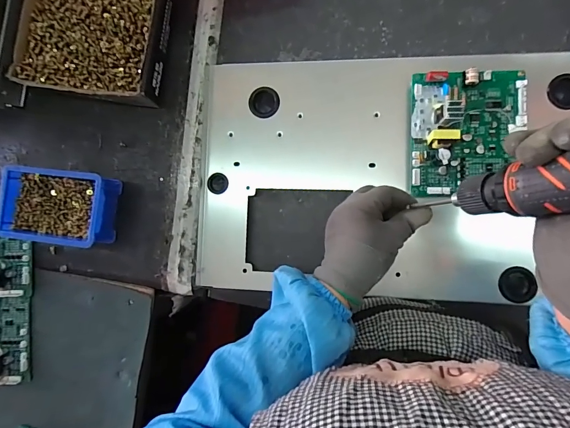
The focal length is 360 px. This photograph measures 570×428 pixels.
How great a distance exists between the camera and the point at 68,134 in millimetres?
548

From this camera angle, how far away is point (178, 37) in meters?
0.51

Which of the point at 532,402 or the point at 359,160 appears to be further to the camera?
the point at 359,160

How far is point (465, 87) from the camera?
1.348 ft

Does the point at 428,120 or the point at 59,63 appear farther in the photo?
the point at 59,63

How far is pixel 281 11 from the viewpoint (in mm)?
494

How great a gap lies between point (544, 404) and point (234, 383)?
22.1 cm

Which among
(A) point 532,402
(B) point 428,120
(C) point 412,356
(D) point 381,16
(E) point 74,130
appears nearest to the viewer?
(A) point 532,402

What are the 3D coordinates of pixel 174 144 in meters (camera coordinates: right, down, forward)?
(-0.158, -0.101, 0.515)

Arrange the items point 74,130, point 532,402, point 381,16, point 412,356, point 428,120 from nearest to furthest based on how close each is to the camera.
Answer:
point 532,402, point 412,356, point 428,120, point 381,16, point 74,130

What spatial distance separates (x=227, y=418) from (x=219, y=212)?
25.4 centimetres

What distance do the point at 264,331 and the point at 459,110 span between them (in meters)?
0.31

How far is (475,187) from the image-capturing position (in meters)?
0.27

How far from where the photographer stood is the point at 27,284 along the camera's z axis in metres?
0.54

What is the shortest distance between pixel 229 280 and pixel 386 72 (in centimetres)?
34.2

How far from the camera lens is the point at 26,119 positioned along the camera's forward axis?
21.93 inches

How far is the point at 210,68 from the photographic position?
48.9 cm

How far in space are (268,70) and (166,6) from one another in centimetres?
17.4

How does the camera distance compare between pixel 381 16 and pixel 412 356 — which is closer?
pixel 412 356

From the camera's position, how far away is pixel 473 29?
448 millimetres

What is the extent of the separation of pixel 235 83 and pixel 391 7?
235 millimetres

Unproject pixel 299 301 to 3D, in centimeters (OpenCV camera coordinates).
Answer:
(1.3, 7.6, 31.5)

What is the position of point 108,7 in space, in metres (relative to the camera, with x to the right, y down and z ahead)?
(-0.246, -0.290, 0.494)
